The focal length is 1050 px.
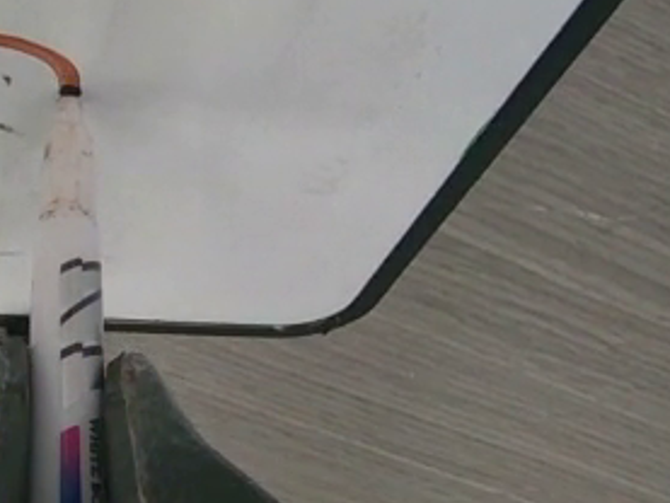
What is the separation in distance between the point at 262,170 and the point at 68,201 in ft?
0.18

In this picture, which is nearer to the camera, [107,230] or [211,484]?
[211,484]

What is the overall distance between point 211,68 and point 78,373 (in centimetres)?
6.3

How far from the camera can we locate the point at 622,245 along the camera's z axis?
319 mm

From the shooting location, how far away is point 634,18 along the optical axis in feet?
1.01

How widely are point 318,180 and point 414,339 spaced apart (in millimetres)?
112

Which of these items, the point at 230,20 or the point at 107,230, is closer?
the point at 230,20

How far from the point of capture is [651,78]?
312mm

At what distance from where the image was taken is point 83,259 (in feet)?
0.47

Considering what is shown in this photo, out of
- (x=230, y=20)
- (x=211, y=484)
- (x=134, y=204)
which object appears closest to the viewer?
(x=211, y=484)

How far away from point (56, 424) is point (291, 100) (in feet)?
0.26

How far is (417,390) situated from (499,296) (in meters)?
0.04

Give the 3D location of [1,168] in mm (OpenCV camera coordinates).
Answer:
(-62, -16, 186)

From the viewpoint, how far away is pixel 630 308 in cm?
32.4

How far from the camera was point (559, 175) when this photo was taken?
1.014 feet

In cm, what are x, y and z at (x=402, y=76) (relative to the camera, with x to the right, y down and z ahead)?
(1.0, -2.9, 17.8)

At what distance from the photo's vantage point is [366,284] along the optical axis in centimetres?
24.0

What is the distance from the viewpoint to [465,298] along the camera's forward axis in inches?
12.10

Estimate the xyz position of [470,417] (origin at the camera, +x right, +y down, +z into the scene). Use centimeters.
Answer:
(3.6, 4.7, 31.5)

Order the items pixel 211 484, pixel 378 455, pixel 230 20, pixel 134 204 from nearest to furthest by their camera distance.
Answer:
pixel 211 484 → pixel 230 20 → pixel 134 204 → pixel 378 455

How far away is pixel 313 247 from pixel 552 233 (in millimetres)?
108

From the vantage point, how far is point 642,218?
1.048ft

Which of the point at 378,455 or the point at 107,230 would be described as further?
the point at 378,455
